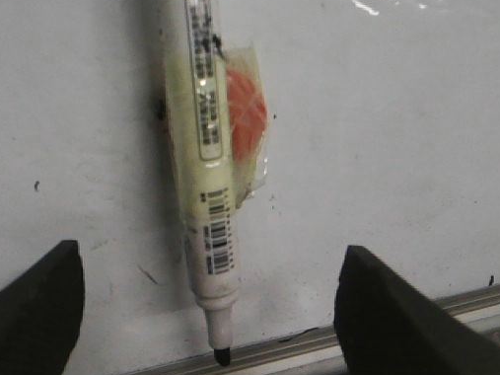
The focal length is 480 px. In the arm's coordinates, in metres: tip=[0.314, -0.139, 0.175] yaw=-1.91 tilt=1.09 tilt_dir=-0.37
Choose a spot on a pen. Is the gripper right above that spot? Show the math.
Pen: at (203, 118)
Spot straight below the gripper: (201, 323)
Gap right in the picture ≈ -0.005 m
Gap up in the picture ≈ 0.032 m
Picture right, in the arm's axes = (cos(yaw), sin(yaw)) = (cos(-1.91), sin(-1.91)) = (-0.333, -0.943)
Picture up, in the arm's axes = (-sin(yaw), cos(yaw)) = (0.943, -0.333)
Move = gap right × picture right + gap up × picture up = -0.005 × (-0.333, -0.943) + 0.032 × (0.943, -0.333) = (0.032, -0.006) m
New position = tip + move = (0.314, -0.139) + (0.032, -0.006) = (0.346, -0.145) m
Distance to move = √(0.032² + (-0.006)²) = 0.033 m
Lined up (within 0.02 m)? 0.033 ≥ 0.02, so no
